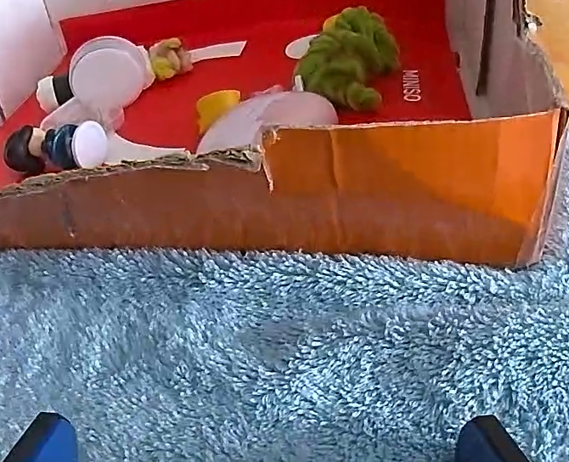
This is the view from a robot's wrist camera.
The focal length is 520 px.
green plush visible?
=> Yes
Estimate how far the surface at (455,226) lies from the cardboard box near (412,224) in the physical scene. Report lengths in metres. Digits only. Don't guess: give "unknown" if it isn't shown.
=> 0.012
